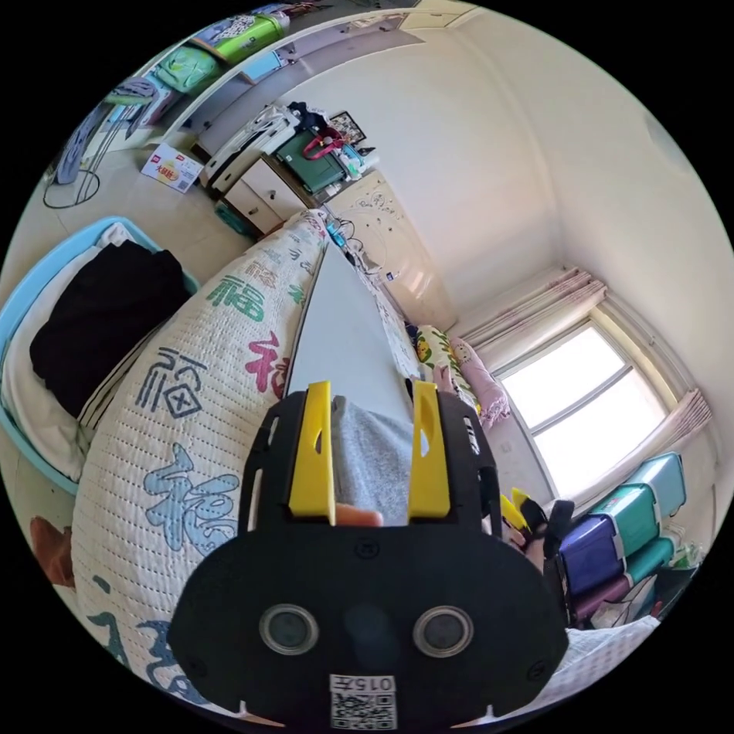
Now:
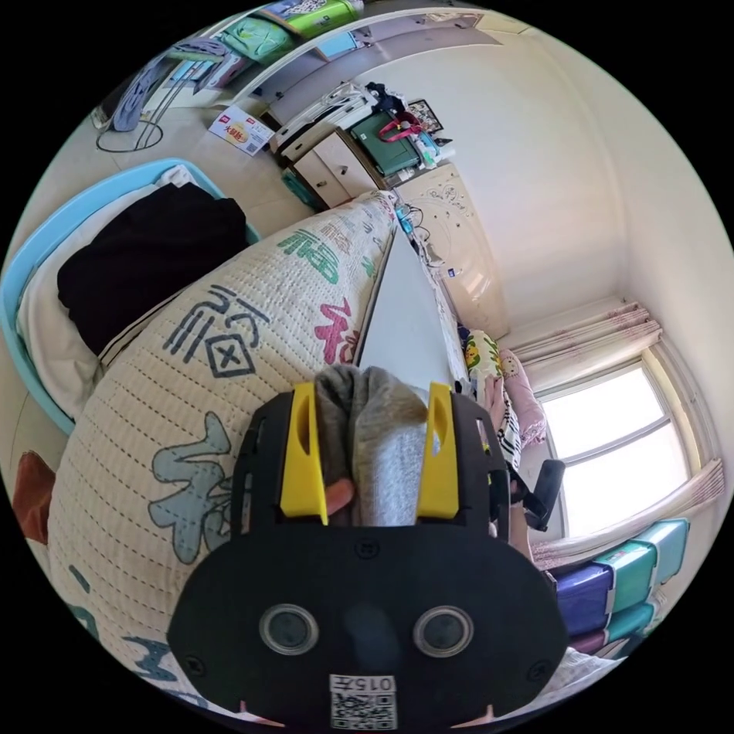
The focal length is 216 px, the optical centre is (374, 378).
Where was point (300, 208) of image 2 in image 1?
[235, 239]
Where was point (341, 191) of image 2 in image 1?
[272, 215]
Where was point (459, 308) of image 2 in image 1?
[404, 308]
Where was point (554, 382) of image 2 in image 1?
[508, 358]
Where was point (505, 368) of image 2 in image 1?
[458, 355]
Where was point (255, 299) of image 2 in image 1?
[193, 353]
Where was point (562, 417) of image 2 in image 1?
[522, 389]
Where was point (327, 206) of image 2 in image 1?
[261, 234]
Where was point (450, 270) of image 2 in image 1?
[388, 274]
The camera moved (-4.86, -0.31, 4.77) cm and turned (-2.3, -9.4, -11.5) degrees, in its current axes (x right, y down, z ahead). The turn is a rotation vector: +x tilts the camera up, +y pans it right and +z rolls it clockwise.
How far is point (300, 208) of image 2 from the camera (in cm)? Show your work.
Match in image 1: (235, 239)
Lens distortion: too large to triangulate
Depth by eye ≈ 109.1 cm
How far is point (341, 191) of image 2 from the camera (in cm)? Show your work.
Match in image 1: (272, 215)
Lens distortion: too large to triangulate
Depth by eye ≈ 107.8 cm
